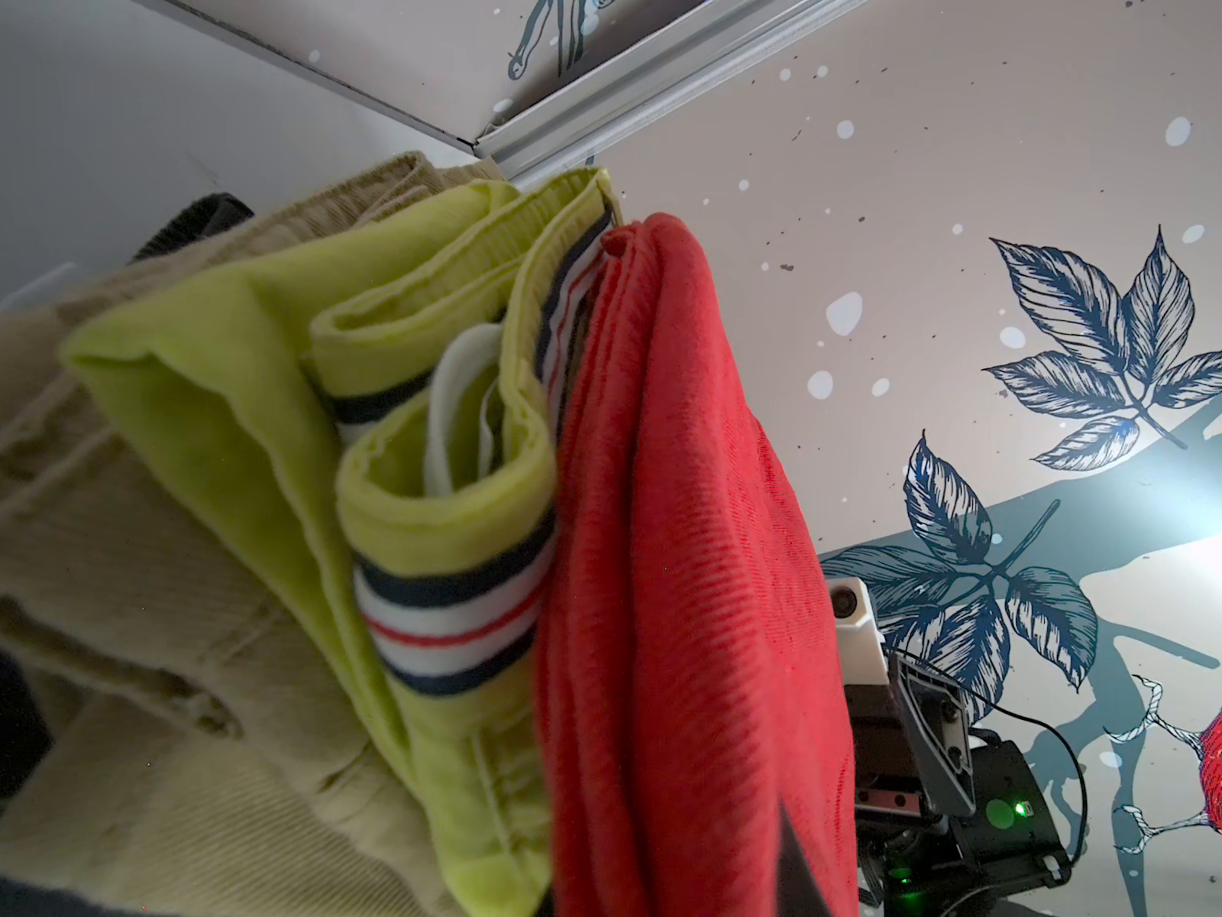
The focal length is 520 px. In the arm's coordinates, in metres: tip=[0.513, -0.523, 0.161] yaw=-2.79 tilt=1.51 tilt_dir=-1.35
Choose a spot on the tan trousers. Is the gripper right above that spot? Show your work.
Tan trousers: at (98, 555)
Going straight down, the gripper lands at: (391, 814)
Offset right in the image: about -0.074 m
Offset up in the image: about -0.002 m
Image right, in the arm's axes = (cos(yaw), sin(yaw)) = (cos(-2.79), sin(-2.79)) = (-0.939, -0.344)
Image up, in the arm's axes = (-sin(yaw), cos(yaw)) = (0.344, -0.939)
Move = offset right * image right + offset up * image up = -0.074 * (-0.939, -0.344) + (-0.002) * (0.344, -0.939) = (0.069, 0.027) m
New position = tip + move = (0.513, -0.523) + (0.069, 0.027) = (0.582, -0.496) m
Length of the move = sqrt(0.069^2 + 0.027^2) = 0.074 m
Lined up (within 0.02 m)? 0.074 >= 0.02, so no
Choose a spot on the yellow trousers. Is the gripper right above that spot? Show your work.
Yellow trousers: at (257, 412)
Going straight down, the gripper lands at: (391, 814)
Offset right in the image: about -0.077 m
Offset up in the image: about 0.017 m
Image right, in the arm's axes = (cos(yaw), sin(yaw)) = (cos(-2.79), sin(-2.79)) = (-0.939, -0.344)
Image up, in the arm's axes = (-sin(yaw), cos(yaw)) = (0.344, -0.939)
Move = offset right * image right + offset up * image up = -0.077 * (-0.939, -0.344) + 0.017 * (0.344, -0.939) = (0.078, 0.011) m
New position = tip + move = (0.513, -0.523) + (0.078, 0.011) = (0.591, -0.512) m
Length of the move = sqrt(0.078^2 + 0.011^2) = 0.079 m
Lined up (within 0.02 m)? 0.079 >= 0.02, so no
